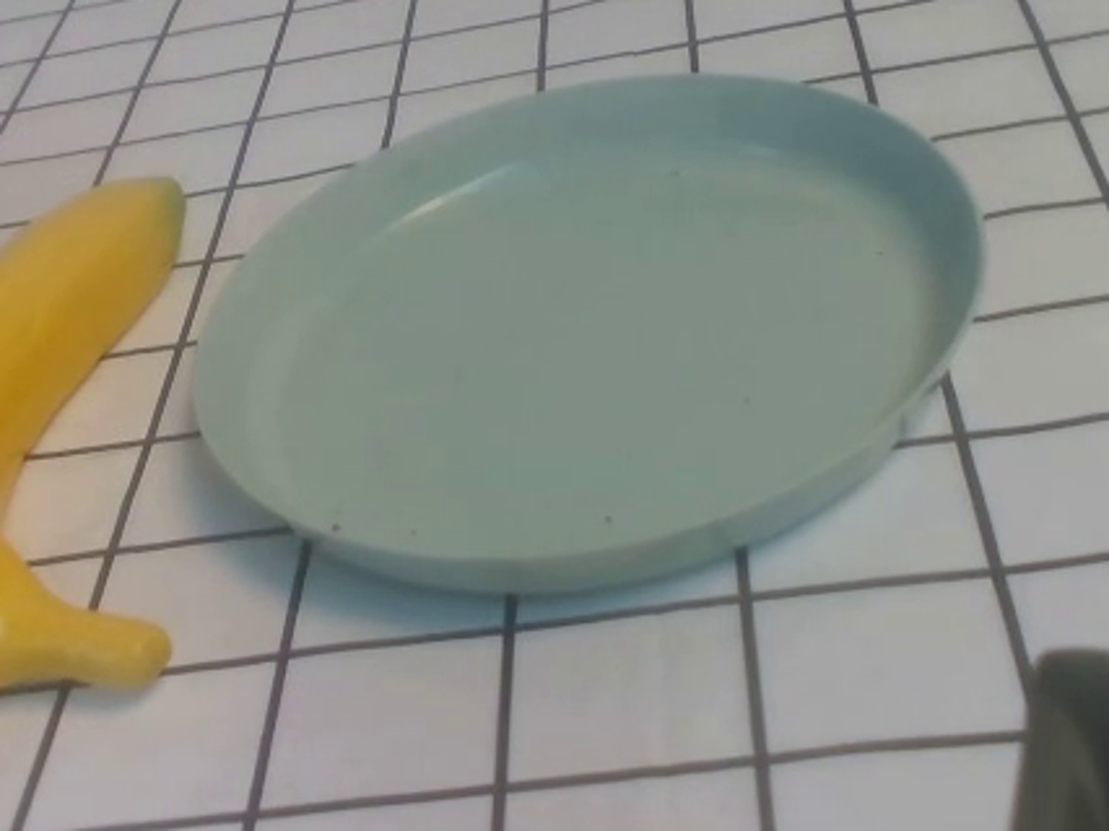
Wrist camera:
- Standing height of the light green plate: 2 centimetres
